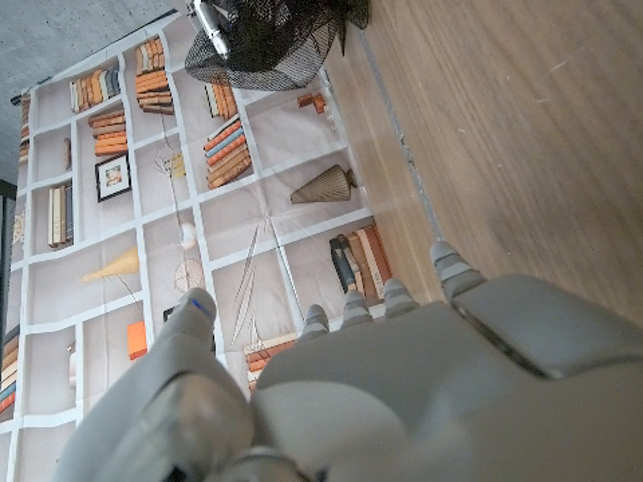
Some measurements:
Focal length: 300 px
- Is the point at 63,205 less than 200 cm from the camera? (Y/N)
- Y
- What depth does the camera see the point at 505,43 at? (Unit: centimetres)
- roughly 16 cm
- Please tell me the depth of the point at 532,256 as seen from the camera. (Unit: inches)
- roughly 7 in
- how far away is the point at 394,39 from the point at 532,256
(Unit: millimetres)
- roughly 214 mm
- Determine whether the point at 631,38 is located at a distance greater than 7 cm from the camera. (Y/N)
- Y
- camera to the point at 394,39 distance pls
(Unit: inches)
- roughly 11 in
